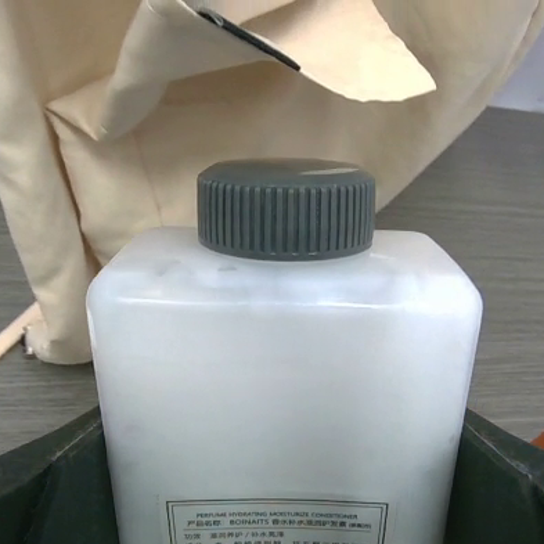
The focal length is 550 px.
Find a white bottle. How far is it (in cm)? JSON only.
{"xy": [284, 356], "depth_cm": 9.2}
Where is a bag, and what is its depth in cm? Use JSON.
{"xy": [111, 100], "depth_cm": 14.7}
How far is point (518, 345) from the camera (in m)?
0.335
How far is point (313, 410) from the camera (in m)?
0.096
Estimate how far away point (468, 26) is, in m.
0.190
